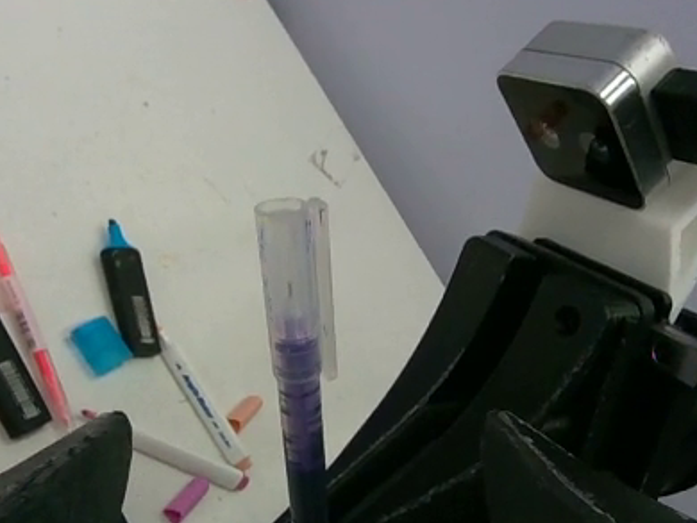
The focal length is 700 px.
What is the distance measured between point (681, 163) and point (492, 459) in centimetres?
9.4

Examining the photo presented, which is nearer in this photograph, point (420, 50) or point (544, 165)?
point (544, 165)

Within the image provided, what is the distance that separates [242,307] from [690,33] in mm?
494

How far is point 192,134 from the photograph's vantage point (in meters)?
0.60

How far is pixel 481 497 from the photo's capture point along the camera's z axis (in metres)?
0.17

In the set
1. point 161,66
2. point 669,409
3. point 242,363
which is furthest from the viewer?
point 161,66

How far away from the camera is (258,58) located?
0.76 m

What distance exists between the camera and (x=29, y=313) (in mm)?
394

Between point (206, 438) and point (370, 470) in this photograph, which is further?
point (206, 438)

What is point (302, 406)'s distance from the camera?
0.507 feet

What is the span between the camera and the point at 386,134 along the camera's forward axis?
847 millimetres

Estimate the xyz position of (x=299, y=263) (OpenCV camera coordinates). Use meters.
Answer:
(-0.010, 0.001, 0.140)

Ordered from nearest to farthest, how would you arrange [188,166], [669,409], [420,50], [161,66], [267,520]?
1. [669,409]
2. [267,520]
3. [188,166]
4. [161,66]
5. [420,50]

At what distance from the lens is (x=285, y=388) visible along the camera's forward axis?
0.501 feet

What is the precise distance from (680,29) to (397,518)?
65.2 cm

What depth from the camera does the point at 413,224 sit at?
33.15 inches

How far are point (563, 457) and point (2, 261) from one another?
0.37 metres

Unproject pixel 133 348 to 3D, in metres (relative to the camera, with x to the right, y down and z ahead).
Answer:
(-0.133, 0.054, 0.429)

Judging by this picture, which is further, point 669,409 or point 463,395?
point 463,395

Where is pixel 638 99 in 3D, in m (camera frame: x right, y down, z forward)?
(0.067, -0.037, 0.163)

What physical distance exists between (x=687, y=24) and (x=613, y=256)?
0.58 m

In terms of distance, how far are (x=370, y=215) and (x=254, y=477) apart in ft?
1.19

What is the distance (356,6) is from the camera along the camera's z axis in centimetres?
84.8
